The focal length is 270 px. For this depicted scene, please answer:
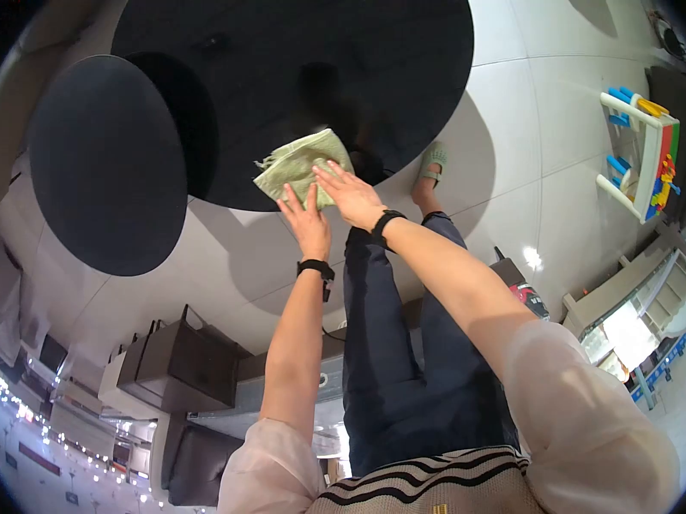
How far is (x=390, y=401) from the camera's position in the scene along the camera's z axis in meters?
0.44

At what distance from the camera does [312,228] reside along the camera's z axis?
1.634ft

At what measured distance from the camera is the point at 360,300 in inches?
24.23

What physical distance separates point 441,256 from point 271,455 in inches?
11.39

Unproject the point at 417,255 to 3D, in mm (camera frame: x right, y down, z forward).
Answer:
(94, -3, 328)

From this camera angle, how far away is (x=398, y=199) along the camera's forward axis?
3.452 feet

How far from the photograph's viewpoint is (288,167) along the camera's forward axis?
49.1cm

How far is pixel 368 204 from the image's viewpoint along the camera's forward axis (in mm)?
451

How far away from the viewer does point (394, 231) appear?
0.38m

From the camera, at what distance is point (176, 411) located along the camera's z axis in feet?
4.77

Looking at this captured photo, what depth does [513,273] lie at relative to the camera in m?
1.01

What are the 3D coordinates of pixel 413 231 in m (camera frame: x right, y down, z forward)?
(0.097, -0.036, 0.354)

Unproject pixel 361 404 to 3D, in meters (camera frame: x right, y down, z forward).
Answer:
(0.035, 0.291, 0.463)

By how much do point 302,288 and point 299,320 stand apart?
67 millimetres

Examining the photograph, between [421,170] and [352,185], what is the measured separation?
1.703 ft

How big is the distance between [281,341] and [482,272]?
266 millimetres
